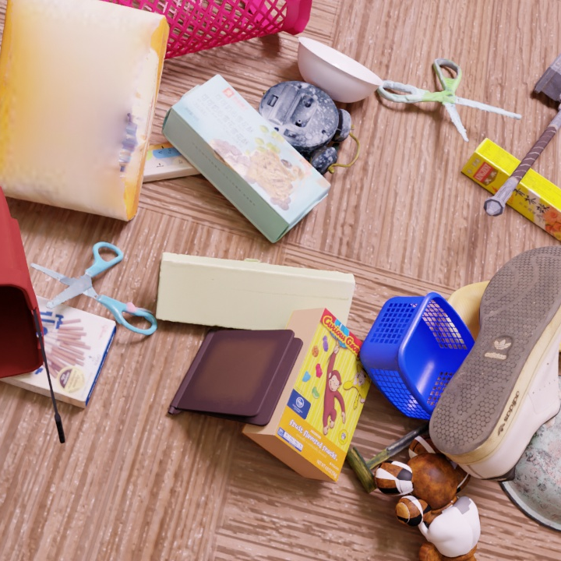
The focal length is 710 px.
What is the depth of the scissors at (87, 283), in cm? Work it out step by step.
Opposite edges: (103, 241), (140, 334)
Actual span across the line of sight ≈ 9.4 cm
Apparent span = √((140 − 103)² + (334 − 241)²) = 100 px
Distance = focal length × actual span / apparent span = 710 × 9.4 / 100 = 66.7 cm
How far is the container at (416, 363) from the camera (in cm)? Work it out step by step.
Opposite edges: (444, 298), (386, 397)
Actual span across the line of sight ≈ 10.7 cm
Apparent span = √((444 − 386)² + (397 − 298)²) = 115 px
Distance = focal length × actual span / apparent span = 710 × 10.7 / 115 = 66.1 cm
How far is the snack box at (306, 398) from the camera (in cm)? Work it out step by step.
Opposite edges: (343, 324), (284, 463)
Actual span across the line of sight ≈ 13.7 cm
Apparent span = √((343 − 284)² + (463 − 324)²) = 151 px
Distance = focal length × actual span / apparent span = 710 × 13.7 / 151 = 64.4 cm
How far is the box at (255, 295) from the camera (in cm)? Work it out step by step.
Opposite edges: (157, 286), (351, 303)
Actual span across the line of sight ≈ 19.0 cm
Apparent span = √((351 − 157)² + (303 − 286)²) = 195 px
Distance = focal length × actual span / apparent span = 710 × 19.0 / 195 = 69.2 cm
